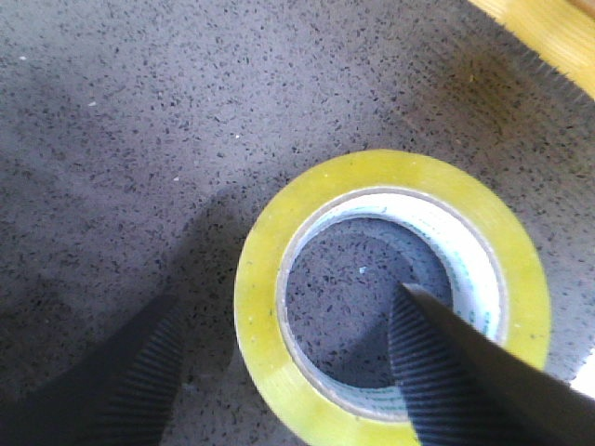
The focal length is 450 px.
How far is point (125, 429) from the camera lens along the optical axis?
0.252 ft

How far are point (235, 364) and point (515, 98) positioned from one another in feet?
0.63

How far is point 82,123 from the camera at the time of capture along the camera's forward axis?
0.24 m

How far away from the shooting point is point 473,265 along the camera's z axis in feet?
0.62

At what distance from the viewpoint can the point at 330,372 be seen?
0.21m

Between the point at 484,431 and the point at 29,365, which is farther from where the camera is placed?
the point at 29,365

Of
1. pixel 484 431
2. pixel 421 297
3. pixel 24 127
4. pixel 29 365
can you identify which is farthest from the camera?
pixel 24 127

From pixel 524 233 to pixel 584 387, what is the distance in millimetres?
84

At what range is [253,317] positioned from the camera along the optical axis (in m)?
0.17

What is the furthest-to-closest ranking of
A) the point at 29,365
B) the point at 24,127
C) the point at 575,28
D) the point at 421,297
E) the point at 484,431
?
the point at 24,127, the point at 29,365, the point at 575,28, the point at 421,297, the point at 484,431

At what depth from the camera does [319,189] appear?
0.601ft

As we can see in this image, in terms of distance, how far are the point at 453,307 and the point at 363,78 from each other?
12.3 cm

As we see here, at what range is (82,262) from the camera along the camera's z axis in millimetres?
225

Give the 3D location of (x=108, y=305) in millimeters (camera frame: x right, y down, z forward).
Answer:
(-91, 49, 220)

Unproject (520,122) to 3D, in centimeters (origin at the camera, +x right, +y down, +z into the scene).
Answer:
(11.4, -4.1, 23.5)

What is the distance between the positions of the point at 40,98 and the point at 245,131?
11.1 centimetres

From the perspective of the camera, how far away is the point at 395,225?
0.737ft

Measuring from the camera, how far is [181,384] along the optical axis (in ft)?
0.69

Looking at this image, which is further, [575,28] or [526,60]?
[526,60]

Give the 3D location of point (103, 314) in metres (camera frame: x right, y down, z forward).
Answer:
(-0.093, 0.053, 0.219)

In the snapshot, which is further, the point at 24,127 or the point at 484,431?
the point at 24,127

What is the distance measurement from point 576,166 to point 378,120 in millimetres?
101

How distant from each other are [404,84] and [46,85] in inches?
7.50
